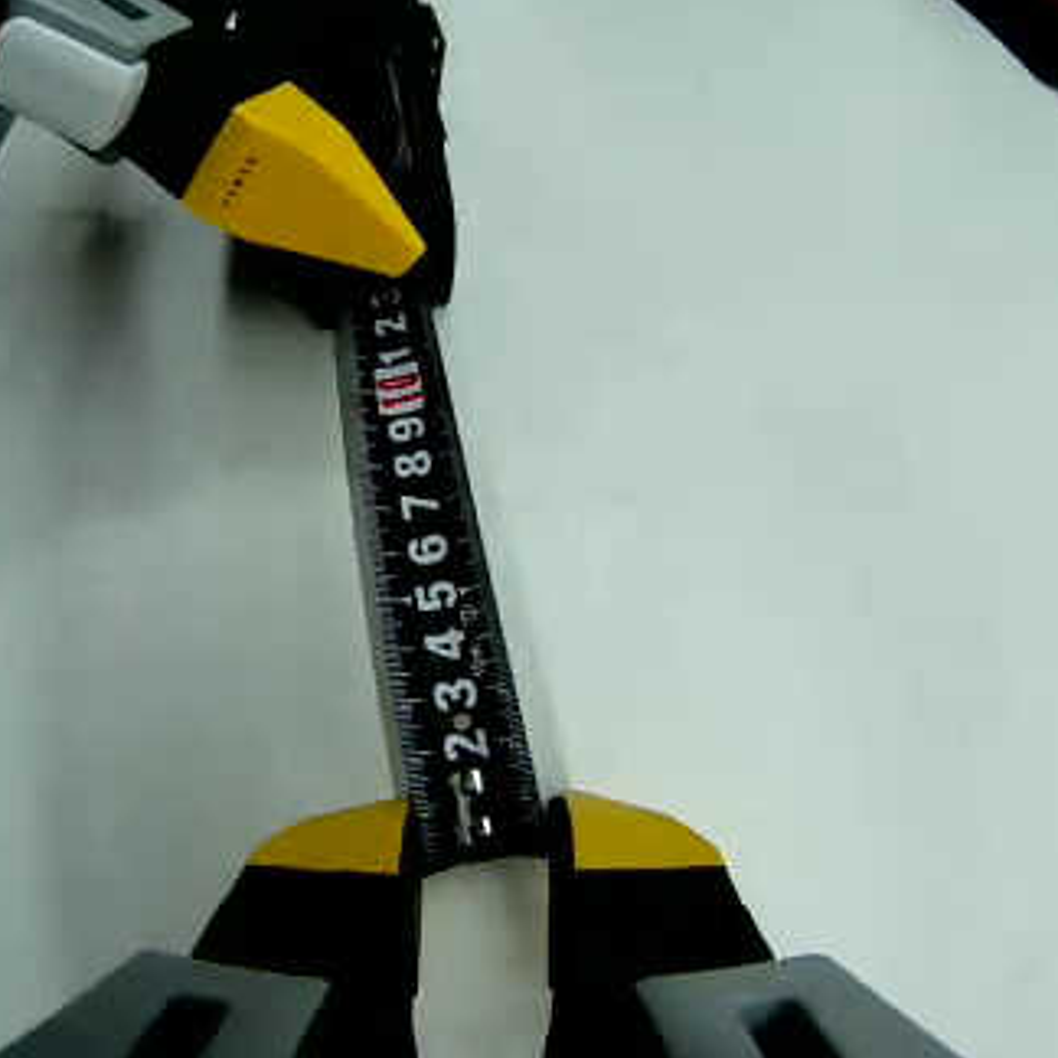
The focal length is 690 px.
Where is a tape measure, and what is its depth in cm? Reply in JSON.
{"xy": [448, 684], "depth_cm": 11.4}
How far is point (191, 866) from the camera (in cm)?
12.1
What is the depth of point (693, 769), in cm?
12.6
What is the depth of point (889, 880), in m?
0.109
